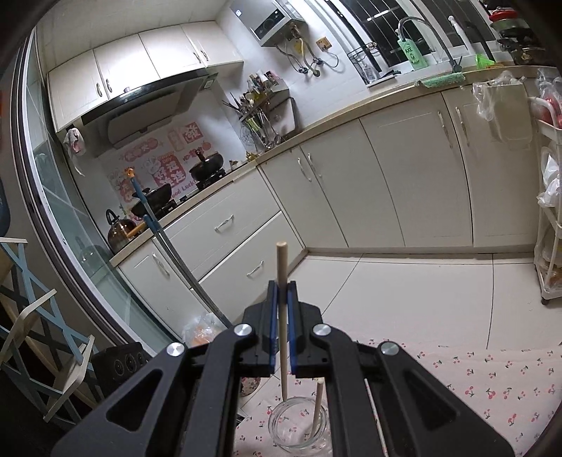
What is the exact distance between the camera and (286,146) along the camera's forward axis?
3.579 feet

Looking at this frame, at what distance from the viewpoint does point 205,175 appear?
53.34 inches

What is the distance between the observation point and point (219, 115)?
171.5 centimetres

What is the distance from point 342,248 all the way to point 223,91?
5.456 feet

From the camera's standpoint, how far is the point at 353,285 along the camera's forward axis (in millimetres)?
1086

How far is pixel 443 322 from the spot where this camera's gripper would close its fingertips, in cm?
82.5

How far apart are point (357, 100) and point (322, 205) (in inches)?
29.70

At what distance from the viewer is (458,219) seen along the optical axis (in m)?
0.69

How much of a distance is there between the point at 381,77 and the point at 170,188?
1.49 meters

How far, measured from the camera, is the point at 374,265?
1122mm

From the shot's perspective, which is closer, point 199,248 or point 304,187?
point 199,248

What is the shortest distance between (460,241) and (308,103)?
1.32m

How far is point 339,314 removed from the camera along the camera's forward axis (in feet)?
3.17

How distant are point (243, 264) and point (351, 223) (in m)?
0.66

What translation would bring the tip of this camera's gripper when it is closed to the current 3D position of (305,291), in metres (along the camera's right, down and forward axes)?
(0.135, 0.296, 1.124)

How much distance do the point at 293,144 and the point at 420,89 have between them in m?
0.69

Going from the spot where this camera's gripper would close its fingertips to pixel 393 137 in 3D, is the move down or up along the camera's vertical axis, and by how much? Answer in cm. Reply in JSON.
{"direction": "up", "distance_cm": 42.2}

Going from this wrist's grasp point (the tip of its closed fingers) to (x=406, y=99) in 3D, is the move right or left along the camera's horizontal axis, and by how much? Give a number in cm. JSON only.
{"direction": "right", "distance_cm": 44.5}

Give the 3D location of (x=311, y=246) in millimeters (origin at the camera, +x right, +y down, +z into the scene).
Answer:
(200, 77, 1511)

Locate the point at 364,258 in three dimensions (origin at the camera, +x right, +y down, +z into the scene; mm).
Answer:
(489, 134, 1220)

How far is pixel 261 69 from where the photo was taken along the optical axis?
1363mm

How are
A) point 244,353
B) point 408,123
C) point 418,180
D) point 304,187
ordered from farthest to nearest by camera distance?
point 304,187 → point 418,180 → point 408,123 → point 244,353

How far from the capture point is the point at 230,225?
3.956 ft

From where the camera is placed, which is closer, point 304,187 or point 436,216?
point 436,216

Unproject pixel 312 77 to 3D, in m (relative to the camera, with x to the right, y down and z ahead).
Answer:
(0.209, -1.107, 1.207)

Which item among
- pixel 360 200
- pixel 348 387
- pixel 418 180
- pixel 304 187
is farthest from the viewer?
pixel 304 187

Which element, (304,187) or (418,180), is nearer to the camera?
(418,180)
